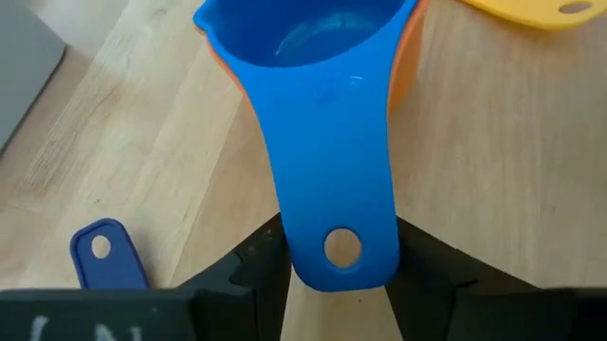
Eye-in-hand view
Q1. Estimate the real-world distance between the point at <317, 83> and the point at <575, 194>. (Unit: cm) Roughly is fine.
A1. ~10 cm

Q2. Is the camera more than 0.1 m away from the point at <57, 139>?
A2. yes

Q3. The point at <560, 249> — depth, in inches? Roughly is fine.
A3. ~4 in

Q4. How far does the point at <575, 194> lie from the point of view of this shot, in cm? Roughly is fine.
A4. ~11 cm

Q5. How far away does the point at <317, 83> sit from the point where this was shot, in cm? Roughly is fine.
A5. ~9 cm

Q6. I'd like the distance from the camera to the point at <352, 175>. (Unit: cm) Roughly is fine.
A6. ~8 cm

